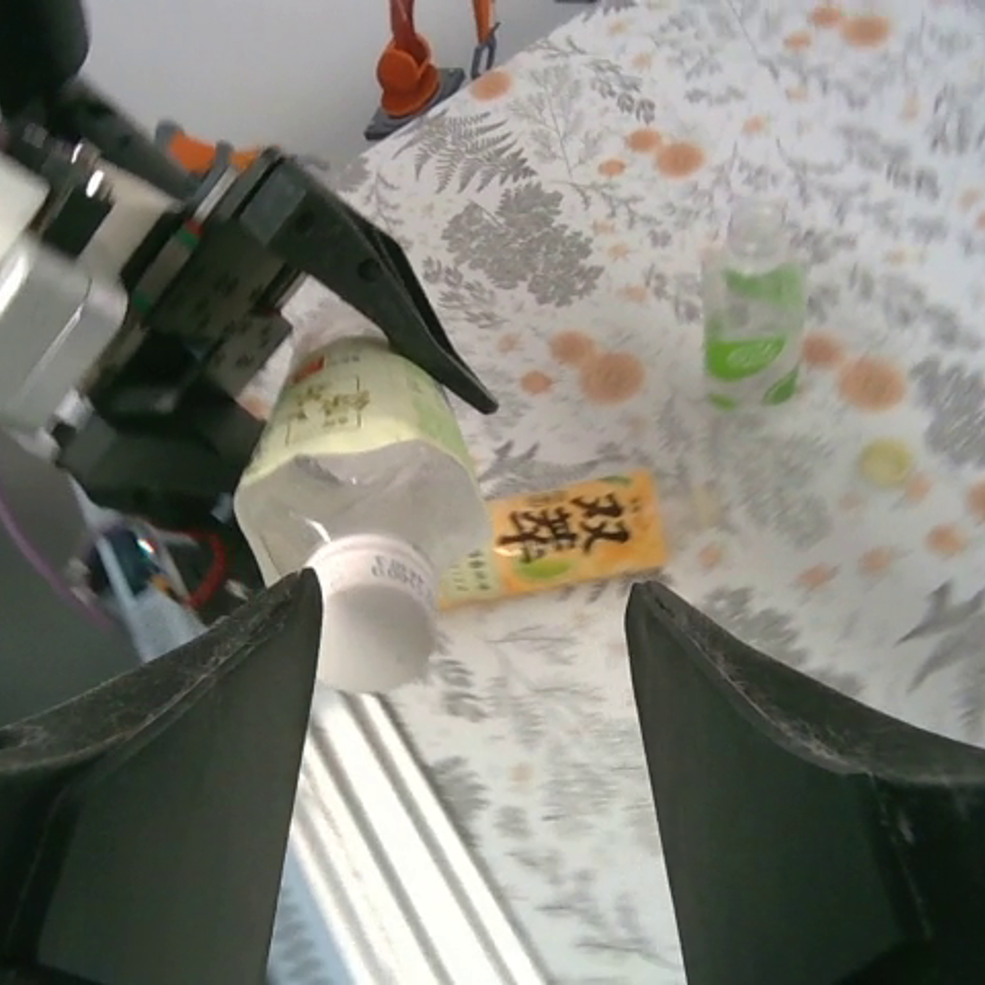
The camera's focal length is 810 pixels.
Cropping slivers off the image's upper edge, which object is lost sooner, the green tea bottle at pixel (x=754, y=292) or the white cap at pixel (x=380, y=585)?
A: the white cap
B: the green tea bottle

B

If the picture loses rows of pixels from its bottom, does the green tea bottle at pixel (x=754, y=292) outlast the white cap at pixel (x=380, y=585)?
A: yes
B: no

A

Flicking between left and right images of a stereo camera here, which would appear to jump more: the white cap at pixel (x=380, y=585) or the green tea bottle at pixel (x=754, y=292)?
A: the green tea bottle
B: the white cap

B

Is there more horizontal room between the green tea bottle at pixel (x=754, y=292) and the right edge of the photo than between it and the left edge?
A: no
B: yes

A

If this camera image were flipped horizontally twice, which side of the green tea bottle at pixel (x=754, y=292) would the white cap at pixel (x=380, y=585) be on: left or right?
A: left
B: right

A

